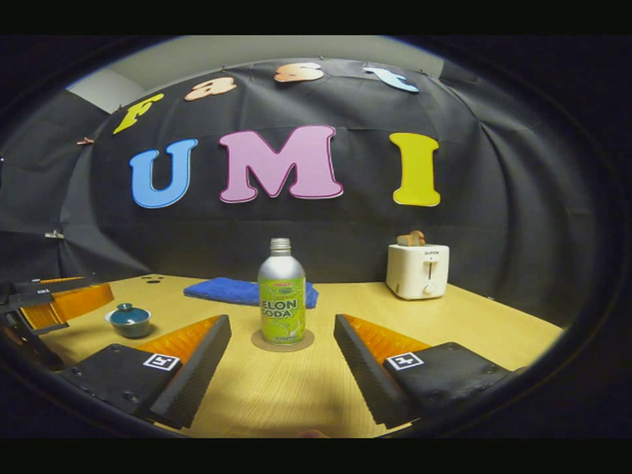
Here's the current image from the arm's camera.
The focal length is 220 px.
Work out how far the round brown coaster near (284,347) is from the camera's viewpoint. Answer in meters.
0.257 meters

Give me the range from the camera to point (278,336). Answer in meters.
0.264 meters

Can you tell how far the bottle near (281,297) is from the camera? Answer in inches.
10.3 inches

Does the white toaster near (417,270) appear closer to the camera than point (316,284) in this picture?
Yes

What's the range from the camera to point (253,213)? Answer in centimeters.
59.5 centimeters

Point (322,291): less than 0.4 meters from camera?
No

